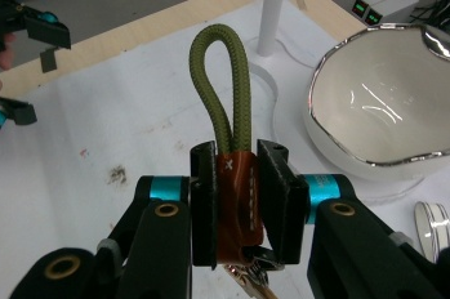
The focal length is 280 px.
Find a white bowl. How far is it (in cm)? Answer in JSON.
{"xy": [392, 117], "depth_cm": 27.9}
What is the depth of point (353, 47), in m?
0.255
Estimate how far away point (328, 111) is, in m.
0.295
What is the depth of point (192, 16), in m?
0.451
